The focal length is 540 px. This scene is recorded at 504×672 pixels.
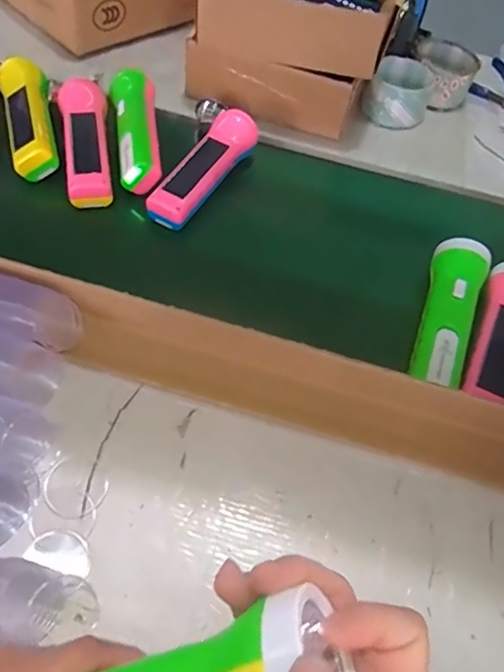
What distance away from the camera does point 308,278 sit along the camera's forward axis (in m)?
0.590

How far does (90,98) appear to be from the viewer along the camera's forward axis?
1.947ft

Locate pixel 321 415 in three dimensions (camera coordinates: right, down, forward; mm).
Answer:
(55, 64, 430)

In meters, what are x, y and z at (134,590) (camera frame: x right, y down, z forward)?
(-0.080, 0.174, 0.366)

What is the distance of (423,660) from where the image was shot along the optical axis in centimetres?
20.3

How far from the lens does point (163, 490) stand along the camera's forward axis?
0.401 meters

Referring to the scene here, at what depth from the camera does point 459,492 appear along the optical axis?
0.413 metres

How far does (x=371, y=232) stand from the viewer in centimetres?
59.3

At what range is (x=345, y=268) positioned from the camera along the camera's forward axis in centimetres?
58.5

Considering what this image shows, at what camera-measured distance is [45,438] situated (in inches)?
16.13

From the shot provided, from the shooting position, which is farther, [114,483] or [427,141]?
[427,141]

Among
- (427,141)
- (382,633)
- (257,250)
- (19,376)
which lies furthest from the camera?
(427,141)

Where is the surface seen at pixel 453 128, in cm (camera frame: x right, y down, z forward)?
(25.5, -26.3, 68.0)

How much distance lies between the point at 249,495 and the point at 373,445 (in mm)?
106

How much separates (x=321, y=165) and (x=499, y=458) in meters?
0.378

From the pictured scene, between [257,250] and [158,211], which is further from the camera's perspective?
[257,250]

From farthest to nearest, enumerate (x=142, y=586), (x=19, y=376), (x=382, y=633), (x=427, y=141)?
(x=427, y=141) → (x=19, y=376) → (x=142, y=586) → (x=382, y=633)

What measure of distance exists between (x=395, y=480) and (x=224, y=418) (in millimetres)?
142

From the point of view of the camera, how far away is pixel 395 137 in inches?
25.97

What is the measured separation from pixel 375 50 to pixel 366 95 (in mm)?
111

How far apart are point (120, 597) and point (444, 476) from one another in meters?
0.254

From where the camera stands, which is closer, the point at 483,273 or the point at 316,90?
the point at 483,273

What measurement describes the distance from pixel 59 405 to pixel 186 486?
12.1 centimetres
